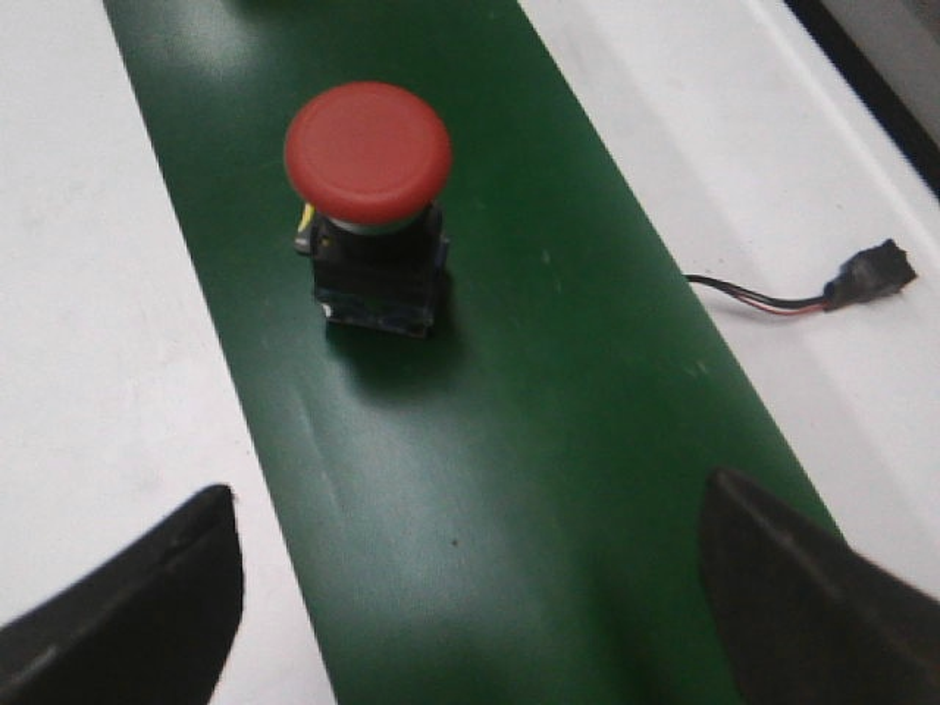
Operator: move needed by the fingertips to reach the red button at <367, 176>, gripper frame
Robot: Left: 2.4 cm, up: 4.8 cm and forward: 5.8 cm
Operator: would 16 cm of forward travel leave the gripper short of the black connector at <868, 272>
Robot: Yes
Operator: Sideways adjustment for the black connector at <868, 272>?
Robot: Right: 16.9 cm
